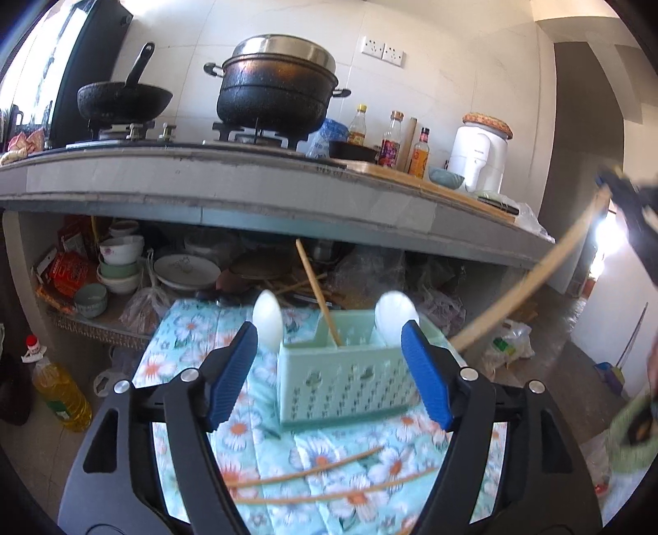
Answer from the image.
When the spot at pixel (237, 132) and the spot at pixel (531, 198) are compared by camera distance, the farther is the spot at pixel (531, 198).
The z-distance from the camera to the spot at pixel (231, 268) is 63.6cm.
The spot at pixel (351, 453) is at a depth of 23.4cm.
When the spot at pixel (380, 403) and the spot at pixel (412, 244) are compared by distance to the camera, the closer is the spot at pixel (380, 403).
